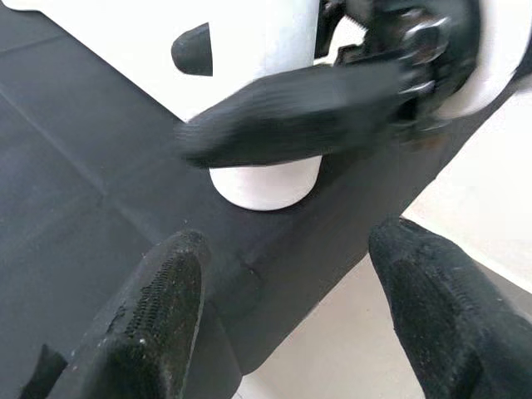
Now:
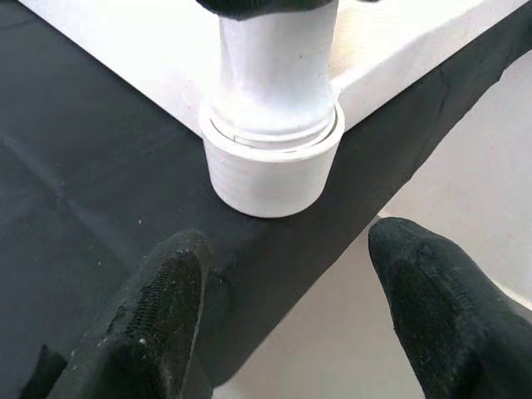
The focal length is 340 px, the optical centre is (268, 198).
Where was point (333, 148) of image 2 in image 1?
moved
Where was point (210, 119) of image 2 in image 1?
hidden
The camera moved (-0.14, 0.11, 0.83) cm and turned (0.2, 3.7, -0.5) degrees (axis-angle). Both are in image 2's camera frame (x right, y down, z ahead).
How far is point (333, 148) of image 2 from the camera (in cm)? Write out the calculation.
In image 1: it moved, so can't triangulate
Depth by eye ≈ 13.8 cm
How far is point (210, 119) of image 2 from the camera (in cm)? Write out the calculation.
In image 1: hidden, so can't triangulate
Depth by eye ≈ 13.9 cm
